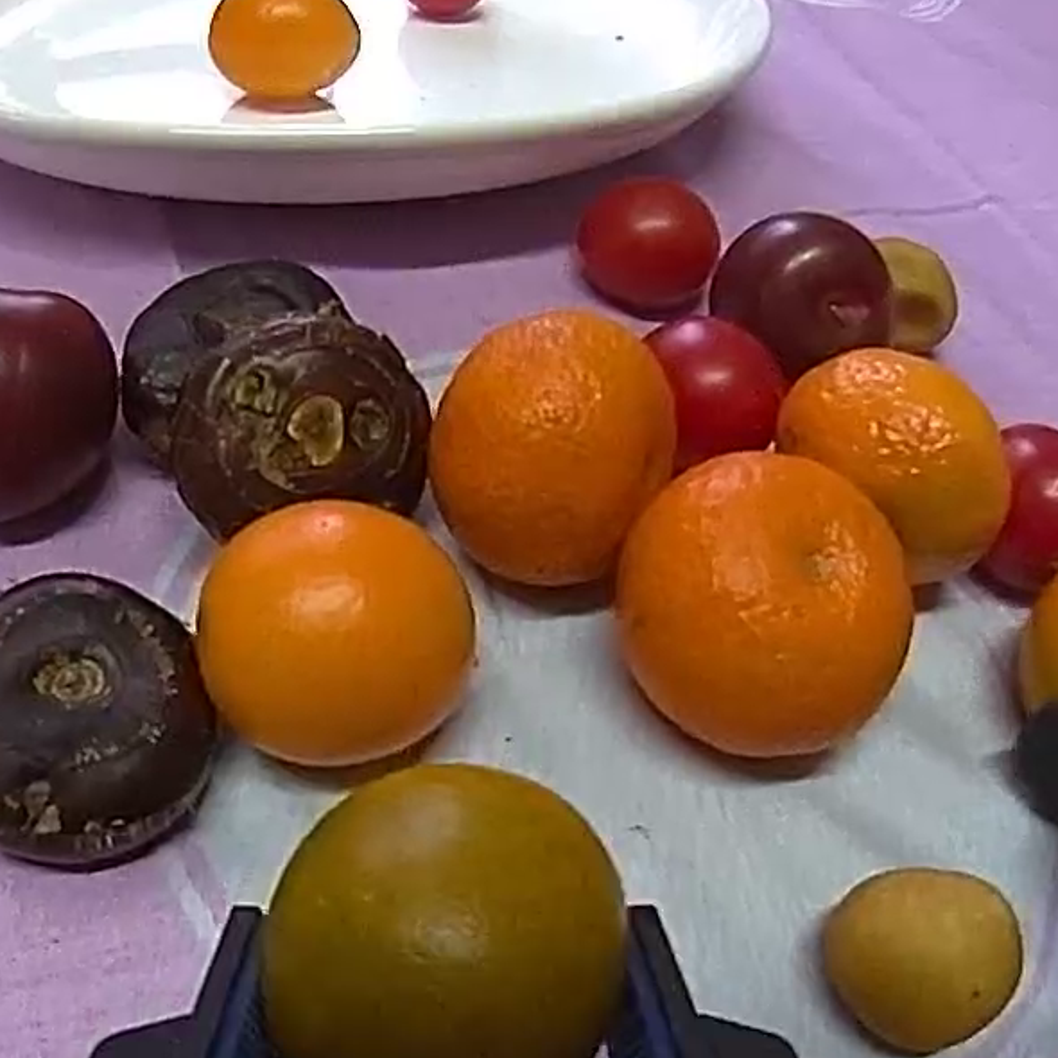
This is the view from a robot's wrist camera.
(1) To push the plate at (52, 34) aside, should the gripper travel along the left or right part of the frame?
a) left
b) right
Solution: a) left
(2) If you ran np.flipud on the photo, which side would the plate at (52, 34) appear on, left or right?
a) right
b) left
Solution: b) left
